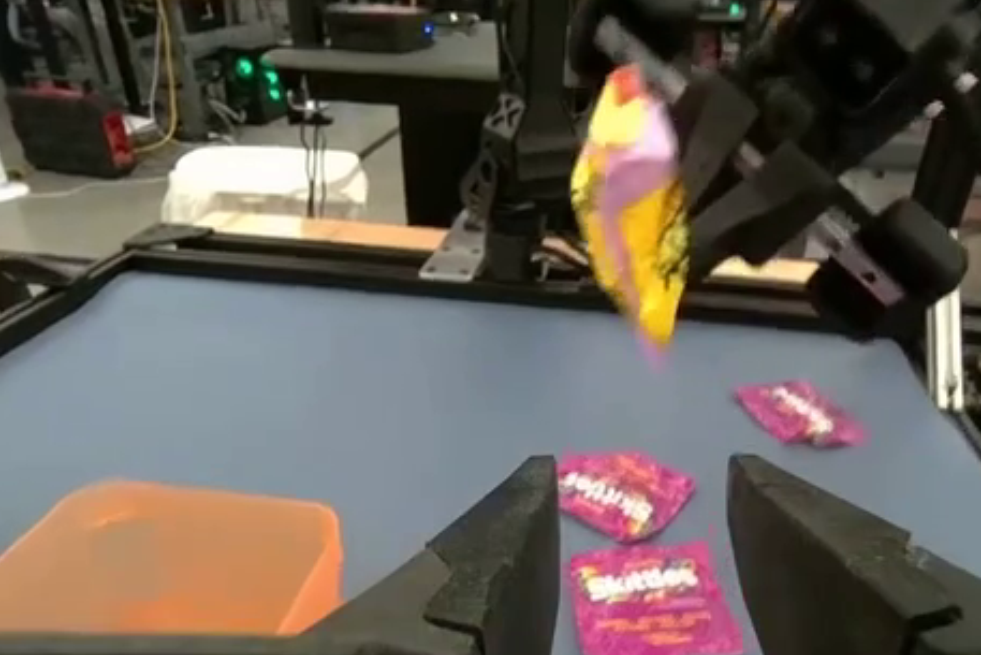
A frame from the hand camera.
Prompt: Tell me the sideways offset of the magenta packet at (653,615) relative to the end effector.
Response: Right: 2.8 cm.

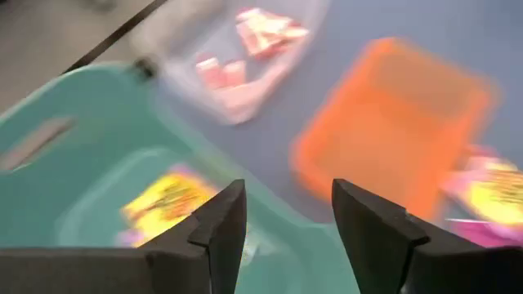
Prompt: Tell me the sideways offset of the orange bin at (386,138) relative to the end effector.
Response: Right: 13.2 cm.

